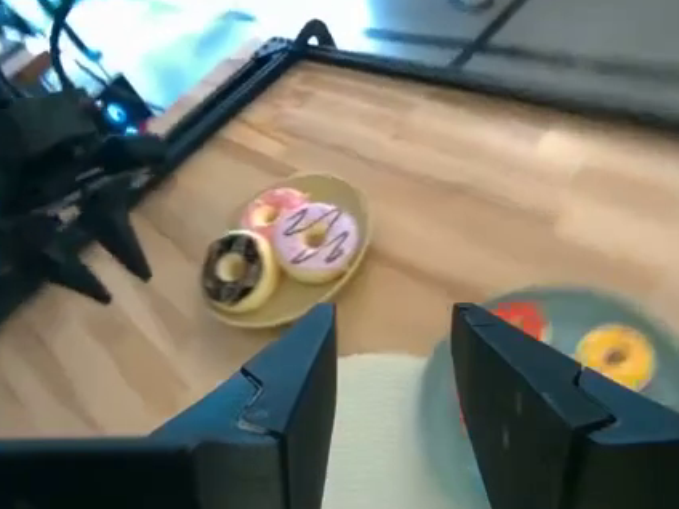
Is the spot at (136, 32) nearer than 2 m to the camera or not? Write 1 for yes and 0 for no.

0

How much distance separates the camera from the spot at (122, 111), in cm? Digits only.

218.4

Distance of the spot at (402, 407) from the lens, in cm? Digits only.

40.9

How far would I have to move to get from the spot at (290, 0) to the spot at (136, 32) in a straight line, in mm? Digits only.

1299

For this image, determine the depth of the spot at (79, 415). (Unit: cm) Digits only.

54.0

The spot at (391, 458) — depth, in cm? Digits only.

38.8

